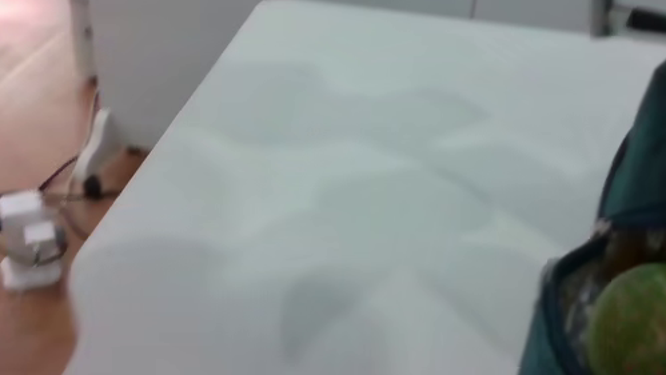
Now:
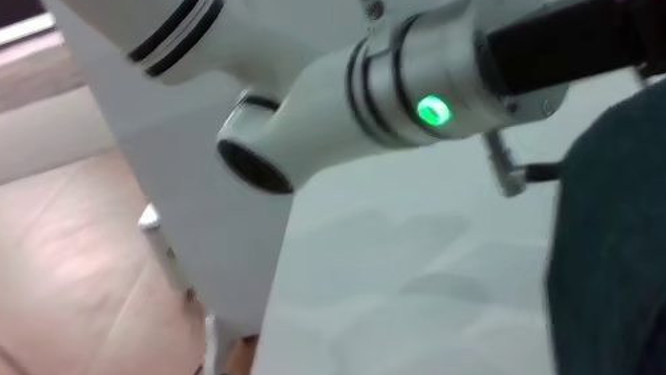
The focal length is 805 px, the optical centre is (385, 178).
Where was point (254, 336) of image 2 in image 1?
[142, 151]
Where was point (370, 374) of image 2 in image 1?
[252, 235]
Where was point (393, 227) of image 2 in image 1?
[334, 99]
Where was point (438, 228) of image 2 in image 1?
[380, 120]
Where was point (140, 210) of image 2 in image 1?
out of view
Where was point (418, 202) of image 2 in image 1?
[370, 85]
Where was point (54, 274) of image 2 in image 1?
out of view
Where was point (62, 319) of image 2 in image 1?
out of view
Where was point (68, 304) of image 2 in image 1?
out of view
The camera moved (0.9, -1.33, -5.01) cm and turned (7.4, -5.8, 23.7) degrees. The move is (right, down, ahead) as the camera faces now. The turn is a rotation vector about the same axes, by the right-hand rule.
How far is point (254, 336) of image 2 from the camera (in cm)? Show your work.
Match in image 1: (142, 151)
Lens distortion: small
Without the rotation = (142, 151) rotated by (-7.4, 5.8, -23.7) degrees = (255, 334)
Disparity in y = 334 - 336 = -2 px, too small to triangulate
Depth by eye ~ 177.1 cm
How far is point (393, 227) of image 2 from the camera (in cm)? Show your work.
Match in image 1: (334, 99)
Lens distortion: small
Without the rotation = (334, 99) rotated by (-7.4, 5.8, -23.7) degrees = (407, 211)
Disparity in y = 211 - 227 = -16 px
Pixels from centre = 211 - 178 = 33 px
Depth = (focal length * move down - pixels from centre * move ahead) / disparity = (805 * (-1.33) - 33 * (-5.01)) / (-16) = (-1070.65 - (-165.33)) / (-16) = -905.32 / (-16) = 56.6 cm
